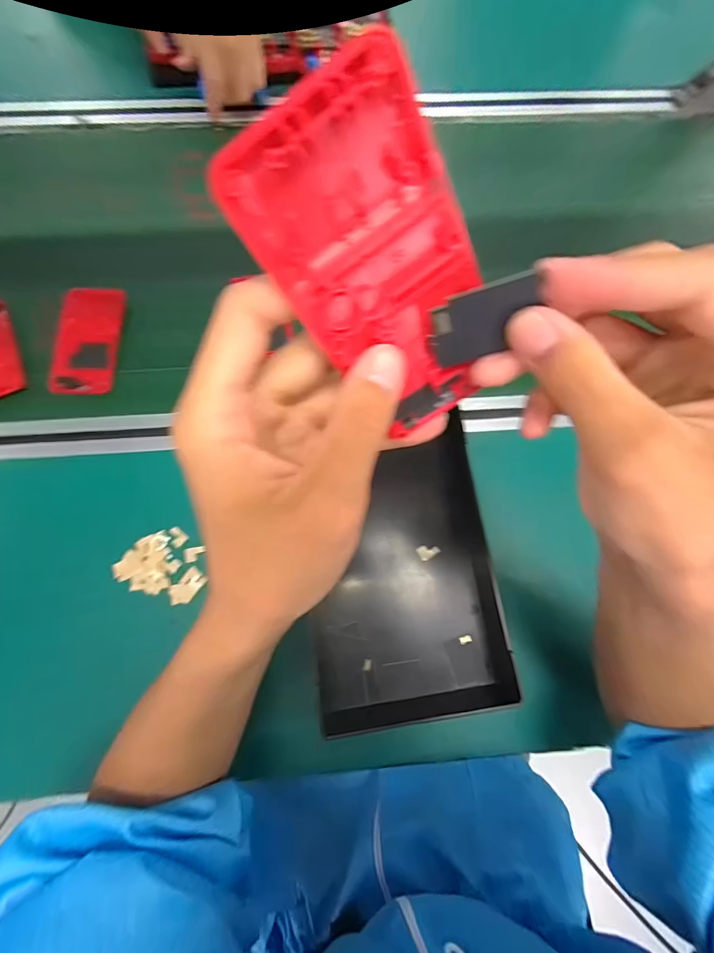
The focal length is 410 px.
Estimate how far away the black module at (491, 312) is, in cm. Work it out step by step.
Opposite edges: (430, 344), (542, 301)
Physical size ≈ 4.4 cm
Size in the image = sqrt((542 - 430)^2 + (344 - 301)^2) = 120 px
Depth = focal length * physical size / size in the image = 410 * 4.4 / 120 = 15.0 cm
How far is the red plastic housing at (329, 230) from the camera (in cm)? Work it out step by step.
Opposite edges: (267, 109), (470, 394)
Physical size ≈ 12.4 cm
Size in the image = sqrt((470 - 267)^2 + (394 - 109)^2) = 350 px
Depth = focal length * physical size / size in the image = 410 * 12.4 / 350 = 14.5 cm
